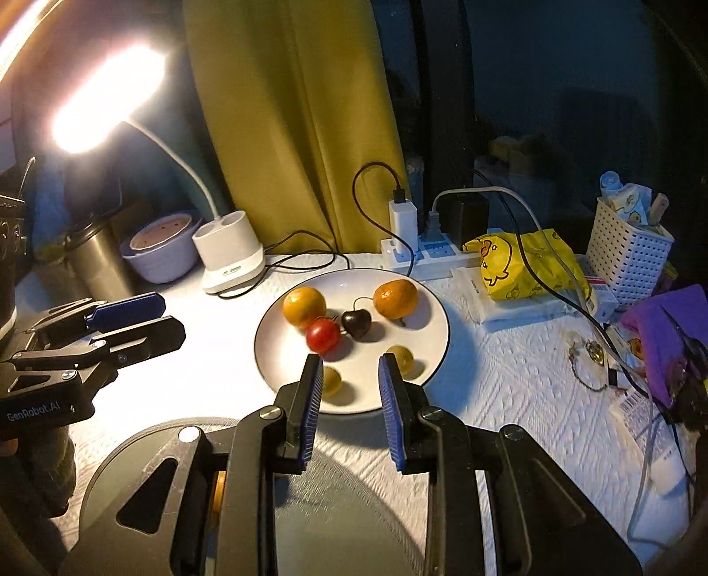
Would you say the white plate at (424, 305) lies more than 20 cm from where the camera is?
Yes.
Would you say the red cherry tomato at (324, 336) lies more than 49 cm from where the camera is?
No.
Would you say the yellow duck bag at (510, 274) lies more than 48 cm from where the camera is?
No.
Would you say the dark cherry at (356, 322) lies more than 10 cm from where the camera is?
Yes.
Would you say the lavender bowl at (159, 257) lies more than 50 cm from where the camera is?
No.
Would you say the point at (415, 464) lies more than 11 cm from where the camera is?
No.
